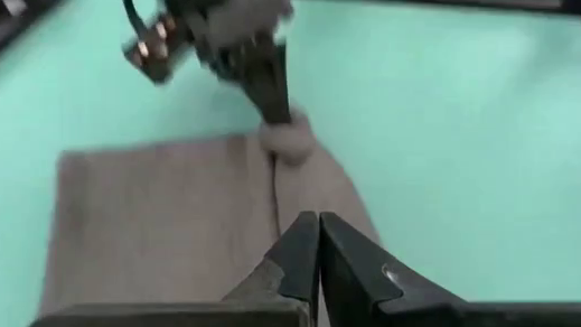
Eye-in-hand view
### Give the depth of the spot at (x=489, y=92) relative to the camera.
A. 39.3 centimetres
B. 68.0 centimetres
A

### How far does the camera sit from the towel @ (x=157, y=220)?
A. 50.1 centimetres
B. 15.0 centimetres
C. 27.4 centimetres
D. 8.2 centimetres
C

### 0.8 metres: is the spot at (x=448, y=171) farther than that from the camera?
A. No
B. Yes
A

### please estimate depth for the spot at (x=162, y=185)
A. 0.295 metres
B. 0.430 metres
A

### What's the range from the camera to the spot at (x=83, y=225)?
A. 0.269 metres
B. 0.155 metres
A

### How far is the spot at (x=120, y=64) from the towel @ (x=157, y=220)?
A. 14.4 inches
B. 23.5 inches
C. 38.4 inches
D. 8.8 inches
D

